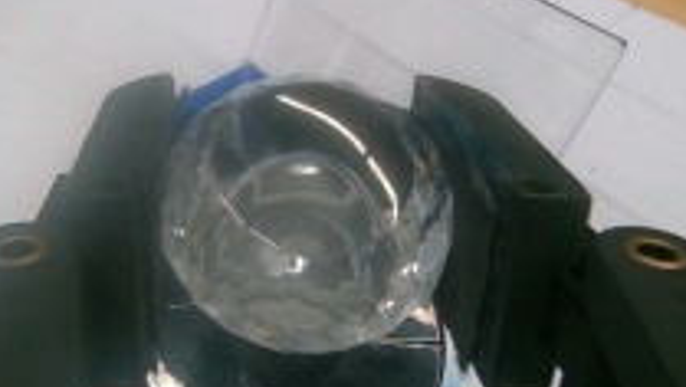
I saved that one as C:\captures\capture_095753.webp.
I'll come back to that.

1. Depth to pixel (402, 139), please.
92 millimetres
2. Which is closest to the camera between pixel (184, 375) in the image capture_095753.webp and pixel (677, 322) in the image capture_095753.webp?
pixel (677, 322) in the image capture_095753.webp
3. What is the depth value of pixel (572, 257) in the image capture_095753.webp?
83 millimetres
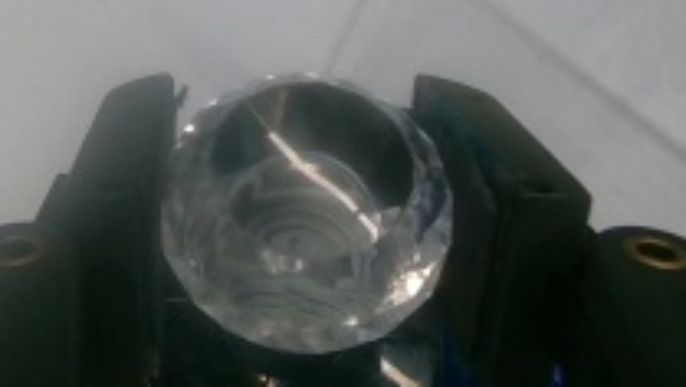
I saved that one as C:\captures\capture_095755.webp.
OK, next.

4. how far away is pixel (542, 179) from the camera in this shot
82 millimetres
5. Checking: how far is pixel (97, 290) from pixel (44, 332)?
17 millimetres
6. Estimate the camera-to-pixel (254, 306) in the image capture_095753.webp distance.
83 millimetres
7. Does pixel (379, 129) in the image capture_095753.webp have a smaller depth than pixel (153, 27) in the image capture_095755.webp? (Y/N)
Y
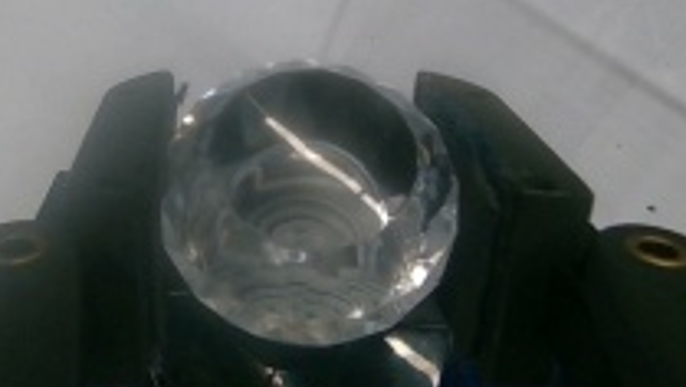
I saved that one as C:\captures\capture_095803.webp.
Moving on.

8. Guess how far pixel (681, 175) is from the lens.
182 millimetres
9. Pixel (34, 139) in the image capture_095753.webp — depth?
290 millimetres
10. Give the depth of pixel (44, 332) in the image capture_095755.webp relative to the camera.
59 millimetres
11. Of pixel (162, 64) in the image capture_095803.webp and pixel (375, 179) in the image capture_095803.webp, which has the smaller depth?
pixel (375, 179) in the image capture_095803.webp
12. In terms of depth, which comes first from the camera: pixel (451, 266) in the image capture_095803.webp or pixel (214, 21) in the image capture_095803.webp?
pixel (451, 266) in the image capture_095803.webp
